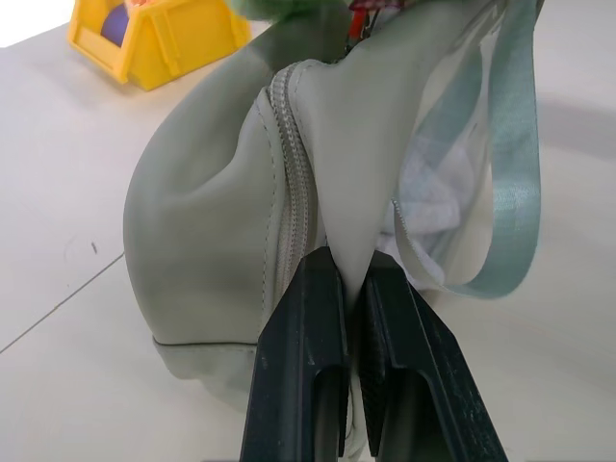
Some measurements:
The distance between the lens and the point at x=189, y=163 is 11 cm.
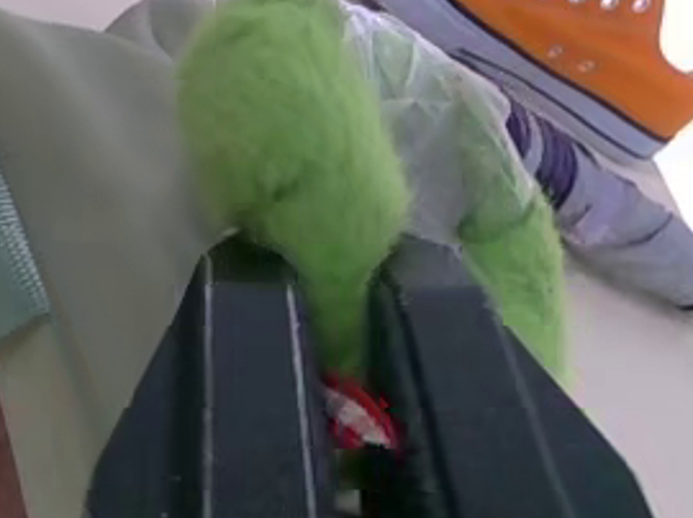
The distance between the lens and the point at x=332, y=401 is 8 cm.
